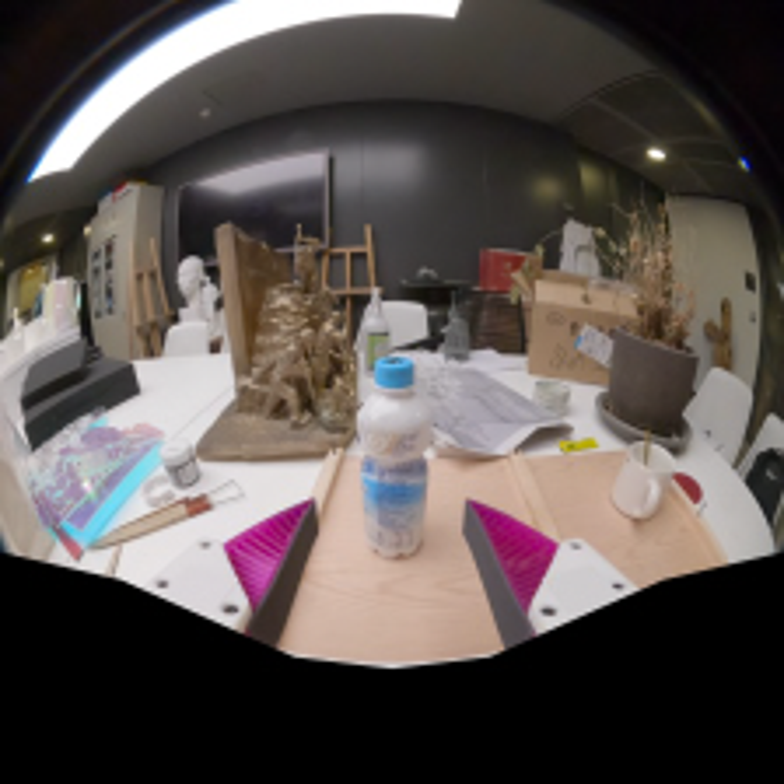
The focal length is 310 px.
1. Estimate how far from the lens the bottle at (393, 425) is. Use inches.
The bottle at (393, 425) sits about 9.1 in away.
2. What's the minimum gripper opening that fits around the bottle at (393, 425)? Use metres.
It's about 0.047 m across.
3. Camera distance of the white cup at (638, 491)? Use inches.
Depth: 11.1 in.
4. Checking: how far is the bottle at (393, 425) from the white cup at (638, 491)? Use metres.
Close to 0.340 m.
